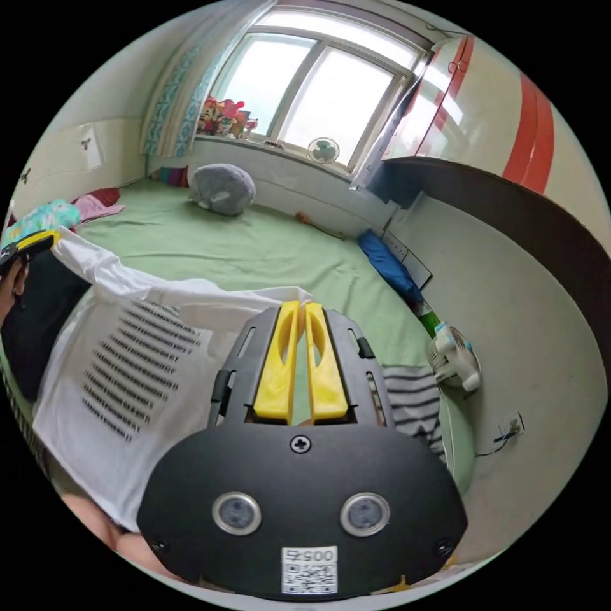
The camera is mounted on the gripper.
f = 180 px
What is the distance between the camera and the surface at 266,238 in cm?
82.9
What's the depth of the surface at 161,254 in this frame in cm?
46.8
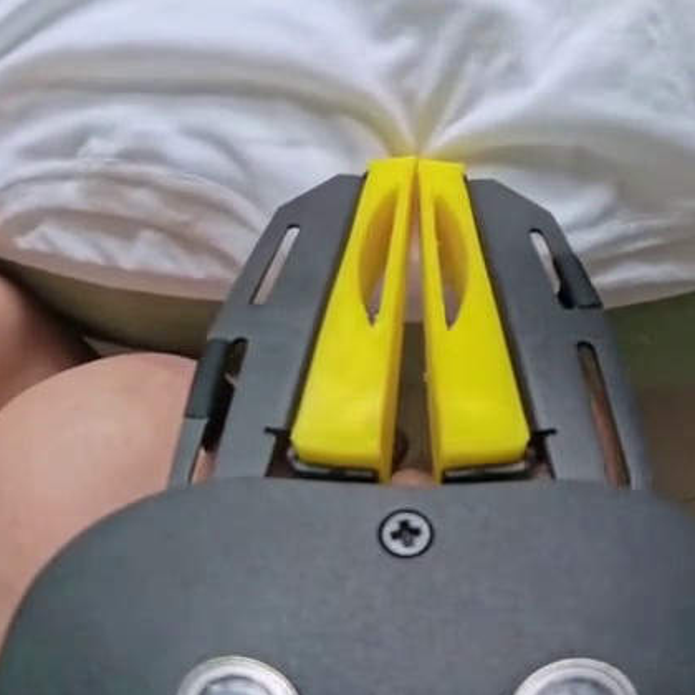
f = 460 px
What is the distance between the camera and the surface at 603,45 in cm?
12.1
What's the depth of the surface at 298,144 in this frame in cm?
16.0
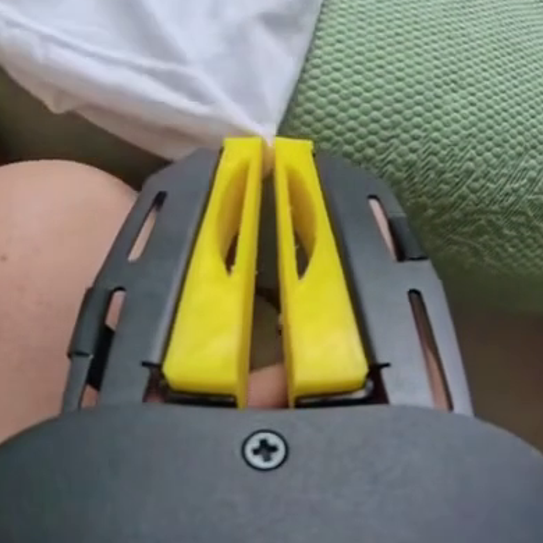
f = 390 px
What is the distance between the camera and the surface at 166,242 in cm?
8.4
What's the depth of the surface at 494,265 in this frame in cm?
24.4
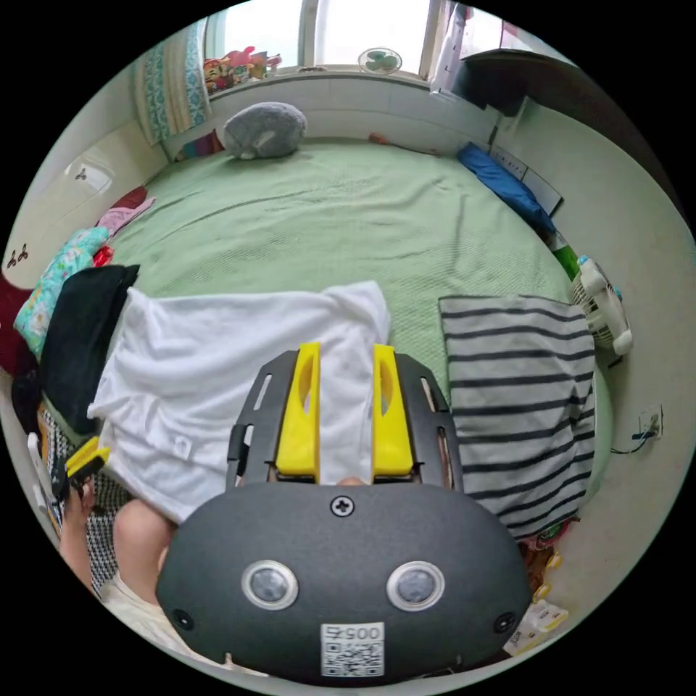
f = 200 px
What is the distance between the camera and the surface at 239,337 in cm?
26.3
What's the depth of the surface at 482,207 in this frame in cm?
48.5
